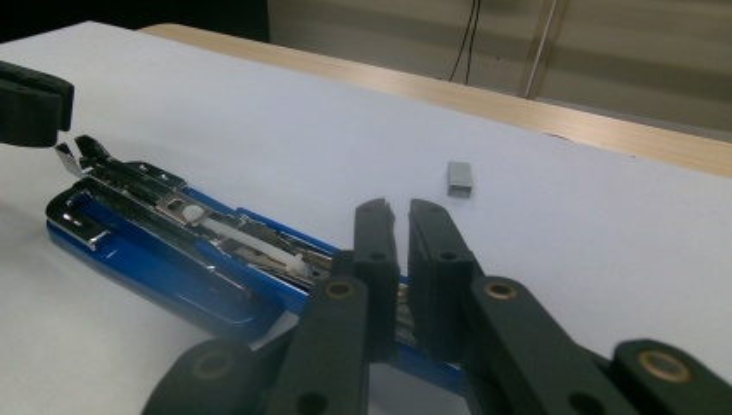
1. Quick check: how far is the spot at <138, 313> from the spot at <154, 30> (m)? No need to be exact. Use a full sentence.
The 3D distance between the spot at <138, 313> and the spot at <154, 30> comes to 0.50 meters.
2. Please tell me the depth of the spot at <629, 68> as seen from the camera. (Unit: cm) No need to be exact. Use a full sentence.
From where the picture was taken, the spot at <629, 68> is about 115 centimeters away.
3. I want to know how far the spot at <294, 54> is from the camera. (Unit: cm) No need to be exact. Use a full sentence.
The estimated depth of the spot at <294, 54> from the camera is 44 centimeters.
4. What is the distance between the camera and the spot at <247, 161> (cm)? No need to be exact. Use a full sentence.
The spot at <247, 161> appears at a camera distance of 24 centimeters.
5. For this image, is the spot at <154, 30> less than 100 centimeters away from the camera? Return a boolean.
True
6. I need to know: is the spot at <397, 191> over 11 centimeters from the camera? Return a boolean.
True
